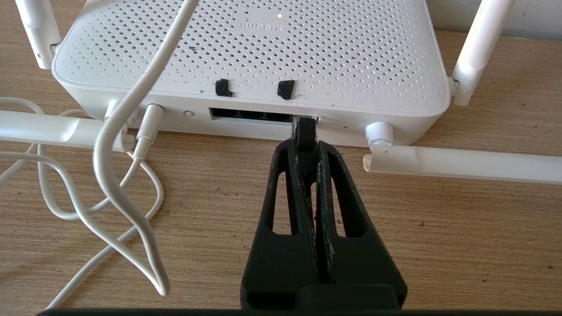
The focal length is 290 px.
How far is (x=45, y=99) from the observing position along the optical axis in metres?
0.198

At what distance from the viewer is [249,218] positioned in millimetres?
167

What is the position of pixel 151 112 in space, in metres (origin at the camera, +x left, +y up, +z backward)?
(0.074, 0.028, -0.162)

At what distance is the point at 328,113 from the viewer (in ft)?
0.525

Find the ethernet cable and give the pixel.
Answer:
(305, 133)

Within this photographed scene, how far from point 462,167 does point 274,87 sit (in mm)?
115

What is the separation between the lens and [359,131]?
0.174 meters

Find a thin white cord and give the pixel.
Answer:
(110,175)

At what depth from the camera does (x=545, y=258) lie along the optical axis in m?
0.162

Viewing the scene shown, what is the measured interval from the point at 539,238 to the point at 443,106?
98mm

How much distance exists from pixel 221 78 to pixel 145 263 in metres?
0.105

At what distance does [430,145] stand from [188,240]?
168mm

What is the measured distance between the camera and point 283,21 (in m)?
0.186

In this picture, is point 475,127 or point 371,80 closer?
point 371,80

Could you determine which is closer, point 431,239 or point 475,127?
point 431,239

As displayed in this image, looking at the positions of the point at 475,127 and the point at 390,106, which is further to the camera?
the point at 475,127

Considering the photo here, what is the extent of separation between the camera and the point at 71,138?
0.153m

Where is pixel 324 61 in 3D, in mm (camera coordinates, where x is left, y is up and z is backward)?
(-26, 60, -171)

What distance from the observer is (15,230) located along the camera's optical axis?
6.25 inches
